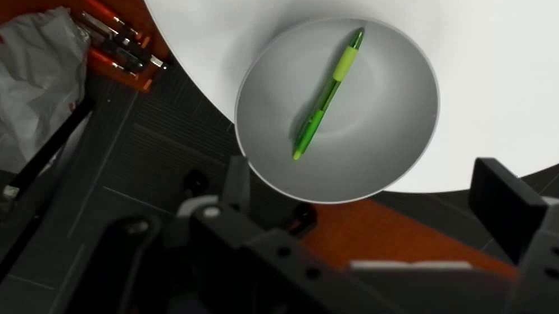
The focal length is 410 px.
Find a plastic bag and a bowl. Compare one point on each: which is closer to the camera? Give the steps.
Plastic bag: at (26, 91), depth ≈ 86.8 cm
Bowl: at (385, 142), depth ≈ 38.9 cm
Comparison: 38.9 < 86.8
Closer: bowl
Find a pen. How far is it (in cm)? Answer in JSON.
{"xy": [328, 94], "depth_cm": 36.8}
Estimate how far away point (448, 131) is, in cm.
43.0
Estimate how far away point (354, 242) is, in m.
1.35
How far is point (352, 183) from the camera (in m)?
0.38
